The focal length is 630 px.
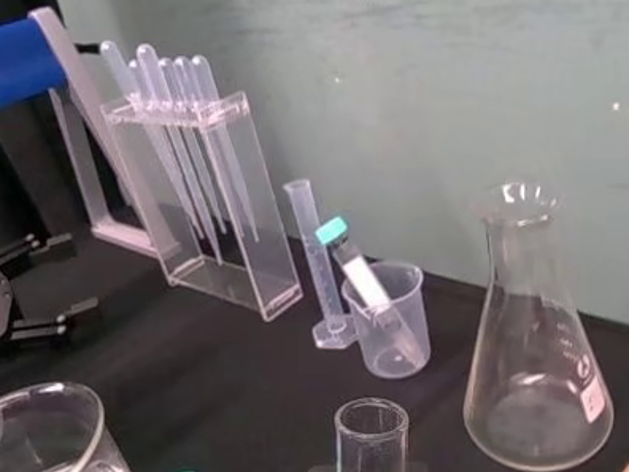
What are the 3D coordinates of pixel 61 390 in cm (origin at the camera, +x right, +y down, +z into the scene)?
(-12.2, 7.5, 30.1)

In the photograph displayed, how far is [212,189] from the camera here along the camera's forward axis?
1.837ft

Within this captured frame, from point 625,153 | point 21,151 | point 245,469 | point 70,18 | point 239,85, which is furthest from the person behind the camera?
point 70,18

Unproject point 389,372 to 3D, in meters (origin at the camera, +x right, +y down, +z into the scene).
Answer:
(0.053, 0.096, 0.435)

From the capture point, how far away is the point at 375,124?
883 millimetres

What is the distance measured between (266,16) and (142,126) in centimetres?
43.8

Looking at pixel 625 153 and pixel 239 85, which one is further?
pixel 239 85

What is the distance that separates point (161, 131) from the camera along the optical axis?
0.564 m

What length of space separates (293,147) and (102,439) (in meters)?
0.809

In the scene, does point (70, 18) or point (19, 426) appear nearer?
point (19, 426)

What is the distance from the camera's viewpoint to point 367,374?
447mm

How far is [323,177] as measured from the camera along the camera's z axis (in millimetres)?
1022

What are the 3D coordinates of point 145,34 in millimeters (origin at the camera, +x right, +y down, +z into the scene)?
(-323, -385, 1221)

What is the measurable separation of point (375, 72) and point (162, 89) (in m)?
0.389

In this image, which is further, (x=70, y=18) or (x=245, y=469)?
(x=70, y=18)

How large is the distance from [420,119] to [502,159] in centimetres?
12.6

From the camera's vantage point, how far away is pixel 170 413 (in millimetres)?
461

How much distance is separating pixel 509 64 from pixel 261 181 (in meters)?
0.342

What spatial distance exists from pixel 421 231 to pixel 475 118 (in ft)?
0.694

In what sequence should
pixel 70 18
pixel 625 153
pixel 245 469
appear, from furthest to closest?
pixel 70 18, pixel 625 153, pixel 245 469

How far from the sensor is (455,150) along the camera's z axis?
801 millimetres

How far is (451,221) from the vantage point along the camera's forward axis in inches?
33.91

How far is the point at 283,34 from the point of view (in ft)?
3.072
